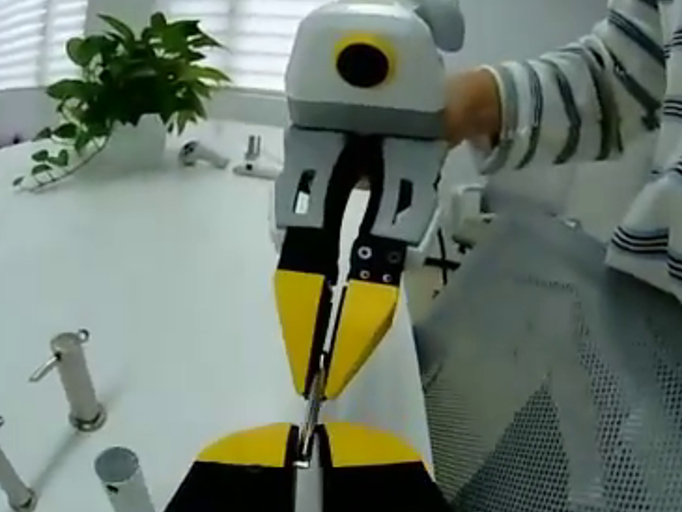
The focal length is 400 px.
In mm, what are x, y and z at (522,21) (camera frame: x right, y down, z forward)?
(1172, -1443, 1984)

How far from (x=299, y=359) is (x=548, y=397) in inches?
7.40

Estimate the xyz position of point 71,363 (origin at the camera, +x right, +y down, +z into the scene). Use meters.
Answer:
(-0.148, 0.061, 0.178)

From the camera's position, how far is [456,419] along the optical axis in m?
0.28

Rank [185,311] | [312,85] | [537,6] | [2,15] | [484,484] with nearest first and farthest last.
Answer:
[312,85] → [484,484] → [185,311] → [537,6] → [2,15]

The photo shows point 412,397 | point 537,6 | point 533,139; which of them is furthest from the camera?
point 537,6

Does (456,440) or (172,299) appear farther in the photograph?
(172,299)

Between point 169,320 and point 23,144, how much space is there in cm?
114.8

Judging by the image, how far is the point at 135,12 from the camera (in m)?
2.14

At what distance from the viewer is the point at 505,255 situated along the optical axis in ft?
1.10

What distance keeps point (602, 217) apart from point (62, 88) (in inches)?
111.88

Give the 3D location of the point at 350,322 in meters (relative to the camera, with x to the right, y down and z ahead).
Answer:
(0.004, 0.025, 0.148)

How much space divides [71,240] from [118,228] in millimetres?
73

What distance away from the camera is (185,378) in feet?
0.88

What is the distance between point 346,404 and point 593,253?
0.22 meters

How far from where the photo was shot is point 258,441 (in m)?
0.09

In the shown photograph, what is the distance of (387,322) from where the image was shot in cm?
15.4

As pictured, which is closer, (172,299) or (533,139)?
(533,139)

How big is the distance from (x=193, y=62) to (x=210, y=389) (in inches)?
28.74

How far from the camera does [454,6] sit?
0.16 meters

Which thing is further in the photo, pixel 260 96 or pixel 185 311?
pixel 260 96

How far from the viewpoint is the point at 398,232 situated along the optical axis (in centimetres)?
16.8

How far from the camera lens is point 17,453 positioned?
15.9 cm
